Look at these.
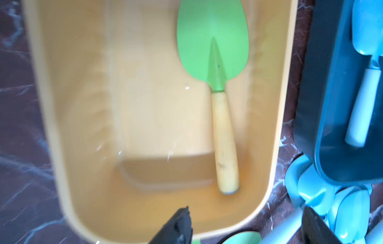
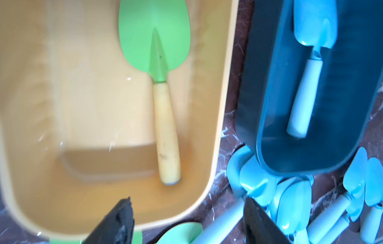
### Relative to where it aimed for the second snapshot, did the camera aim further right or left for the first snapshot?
left

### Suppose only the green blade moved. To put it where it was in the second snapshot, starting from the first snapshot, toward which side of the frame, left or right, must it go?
left

